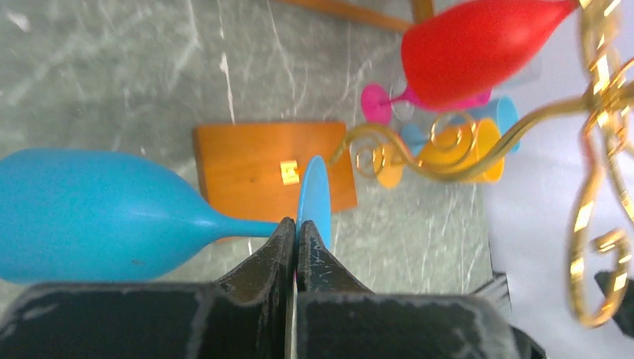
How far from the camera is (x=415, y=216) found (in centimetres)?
59.5

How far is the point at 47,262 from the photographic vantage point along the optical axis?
15.3cm

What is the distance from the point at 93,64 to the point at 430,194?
547 millimetres

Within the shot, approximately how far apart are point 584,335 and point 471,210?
1.121 feet

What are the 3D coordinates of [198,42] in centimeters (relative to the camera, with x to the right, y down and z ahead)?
(-12.9, -15.0, 36.8)

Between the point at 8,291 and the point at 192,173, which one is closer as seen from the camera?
the point at 8,291

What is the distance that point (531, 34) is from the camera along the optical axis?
0.24m

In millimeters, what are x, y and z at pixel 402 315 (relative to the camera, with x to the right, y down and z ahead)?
(8, 13, 33)

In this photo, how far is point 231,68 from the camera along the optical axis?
39.1 cm

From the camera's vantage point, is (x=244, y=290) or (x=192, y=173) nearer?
(x=244, y=290)

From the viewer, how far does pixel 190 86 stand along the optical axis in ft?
1.18

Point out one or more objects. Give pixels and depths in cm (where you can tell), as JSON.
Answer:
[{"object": "blue wine glass", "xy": [83, 217]}, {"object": "blue foot disc", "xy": [313, 193], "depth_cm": 16.4}]

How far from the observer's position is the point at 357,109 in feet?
1.71

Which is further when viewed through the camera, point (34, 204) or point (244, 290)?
point (34, 204)

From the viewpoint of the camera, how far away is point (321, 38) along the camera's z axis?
0.49 meters

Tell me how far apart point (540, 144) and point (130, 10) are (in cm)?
77.0

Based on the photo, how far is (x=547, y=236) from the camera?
2.386 feet

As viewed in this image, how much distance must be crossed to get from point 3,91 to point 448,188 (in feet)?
2.17
